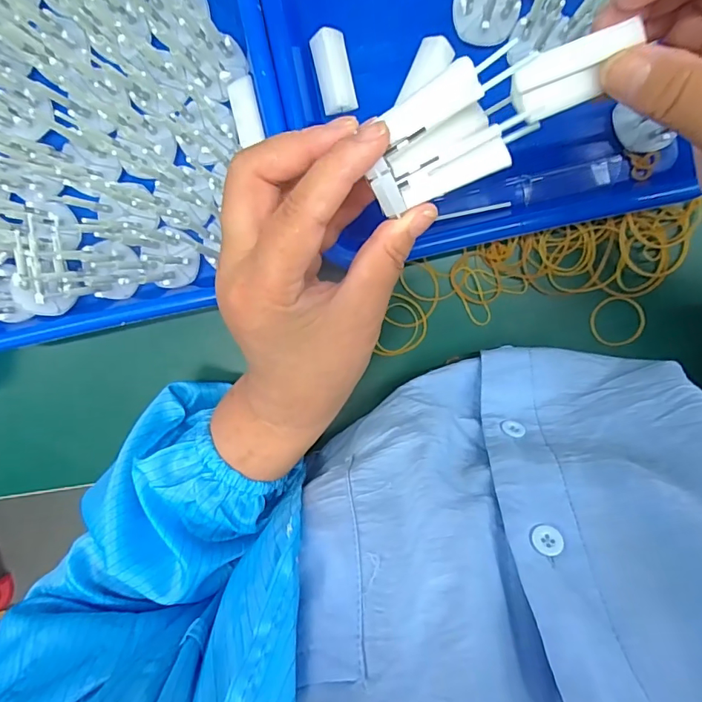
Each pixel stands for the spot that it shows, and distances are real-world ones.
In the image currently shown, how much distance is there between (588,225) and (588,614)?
0.745 ft

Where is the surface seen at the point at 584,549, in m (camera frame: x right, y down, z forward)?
(0.094, 0.080, 0.194)

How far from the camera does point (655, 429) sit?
0.744ft

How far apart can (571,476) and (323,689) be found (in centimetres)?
13.5

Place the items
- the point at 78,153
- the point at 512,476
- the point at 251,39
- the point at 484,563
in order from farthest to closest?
the point at 78,153
the point at 251,39
the point at 512,476
the point at 484,563

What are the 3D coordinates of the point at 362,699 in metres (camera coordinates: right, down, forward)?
(0.004, 0.119, 0.164)

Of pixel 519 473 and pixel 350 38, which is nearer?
pixel 519 473

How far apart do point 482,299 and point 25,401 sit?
341mm

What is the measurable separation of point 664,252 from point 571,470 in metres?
0.178

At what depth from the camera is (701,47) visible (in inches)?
7.43

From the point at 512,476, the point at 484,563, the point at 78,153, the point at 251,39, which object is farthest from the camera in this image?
the point at 78,153

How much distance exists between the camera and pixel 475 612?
170 millimetres

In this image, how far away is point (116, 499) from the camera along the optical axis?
0.879 ft

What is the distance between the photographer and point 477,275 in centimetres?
31.5

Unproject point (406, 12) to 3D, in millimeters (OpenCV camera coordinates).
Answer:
(34, -210, 296)

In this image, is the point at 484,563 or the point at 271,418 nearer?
the point at 484,563

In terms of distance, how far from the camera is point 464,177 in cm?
19.7

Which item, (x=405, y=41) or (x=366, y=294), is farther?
(x=405, y=41)

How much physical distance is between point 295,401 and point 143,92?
230 millimetres

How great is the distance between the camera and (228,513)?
0.848 ft

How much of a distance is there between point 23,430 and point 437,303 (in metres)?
0.318

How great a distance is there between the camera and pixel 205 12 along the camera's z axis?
0.301 metres

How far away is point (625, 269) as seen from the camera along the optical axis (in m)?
0.308
